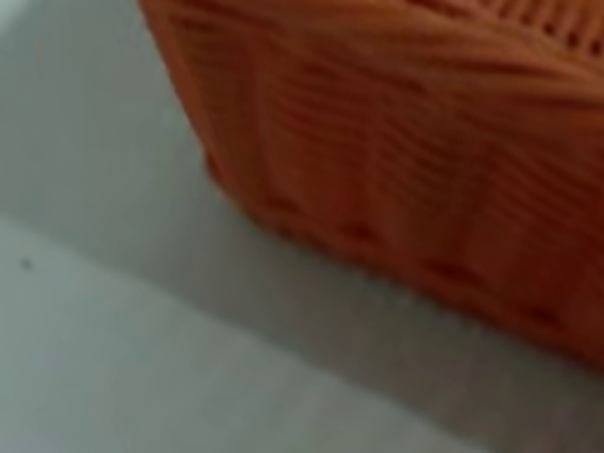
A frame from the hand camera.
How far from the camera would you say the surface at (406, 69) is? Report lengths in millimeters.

The depth is 214 millimeters.

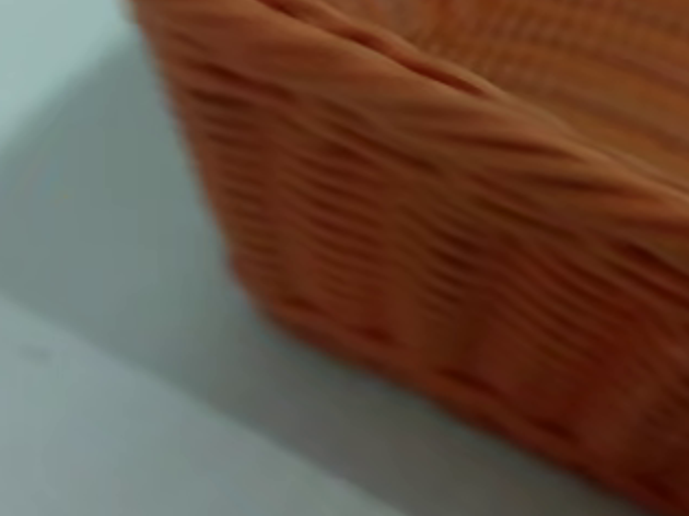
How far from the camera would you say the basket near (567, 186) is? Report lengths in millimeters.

The depth is 186 millimeters.

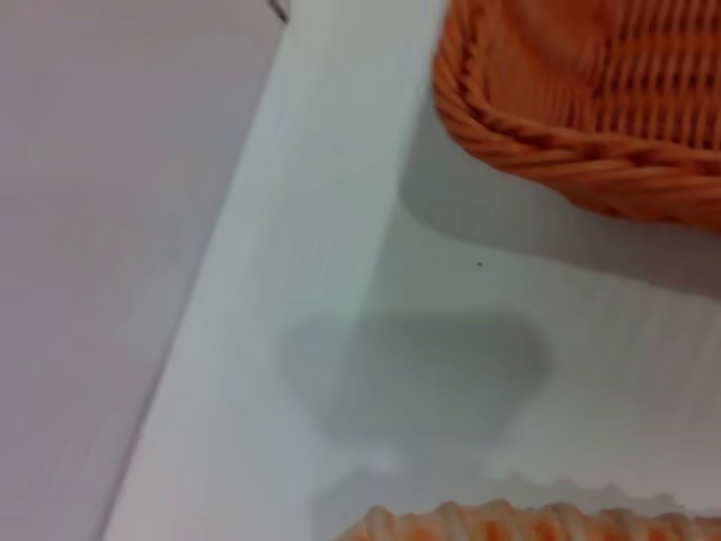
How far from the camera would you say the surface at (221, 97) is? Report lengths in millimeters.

The depth is 306 millimeters.

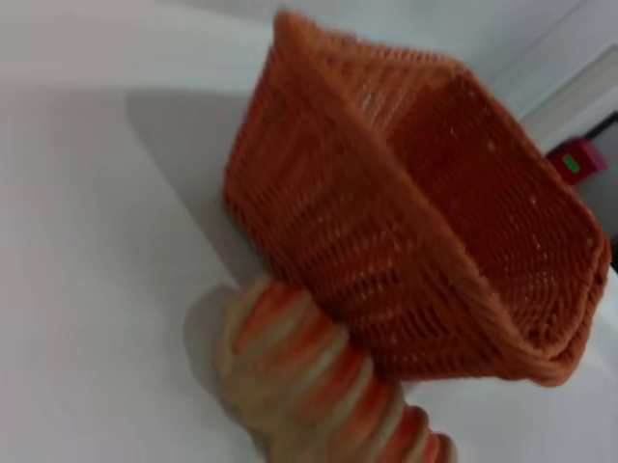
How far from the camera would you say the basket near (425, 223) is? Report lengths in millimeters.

The depth is 234 millimeters.

